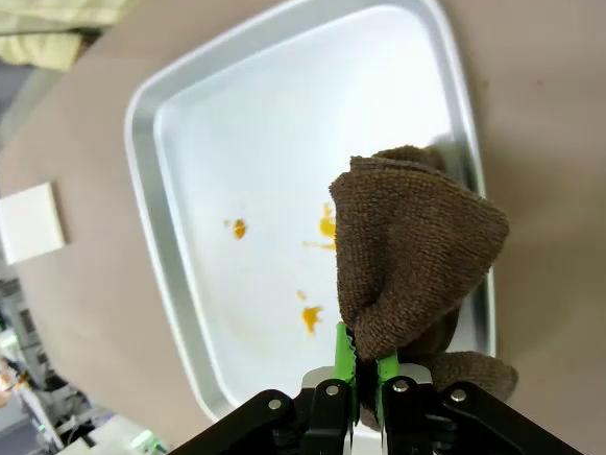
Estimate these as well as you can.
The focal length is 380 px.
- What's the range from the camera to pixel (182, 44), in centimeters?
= 30.4
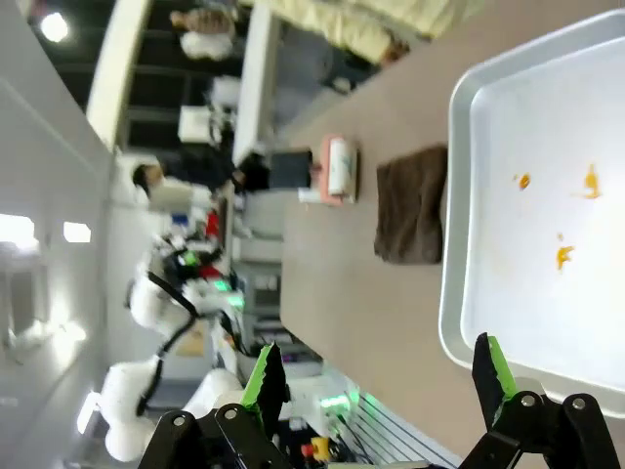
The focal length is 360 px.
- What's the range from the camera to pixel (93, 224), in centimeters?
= 458.6
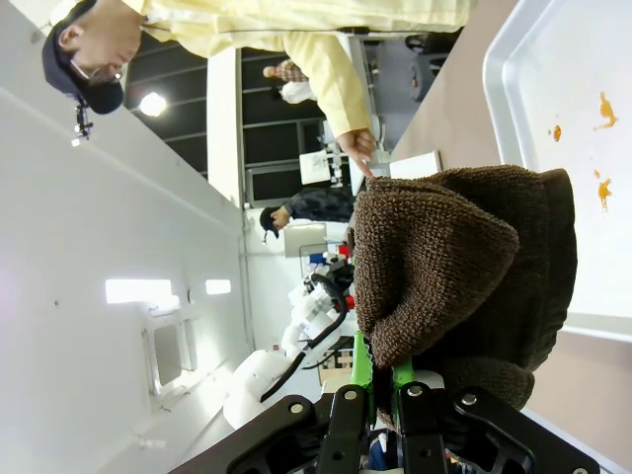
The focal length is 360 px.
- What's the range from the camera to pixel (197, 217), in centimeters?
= 427.3
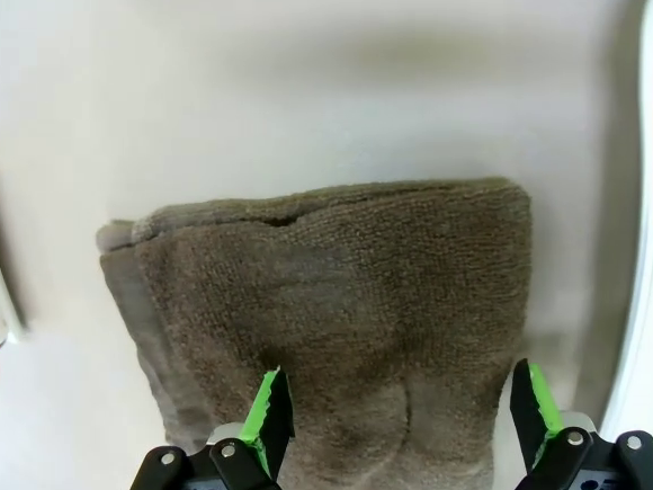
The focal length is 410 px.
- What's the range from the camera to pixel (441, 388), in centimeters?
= 14.1
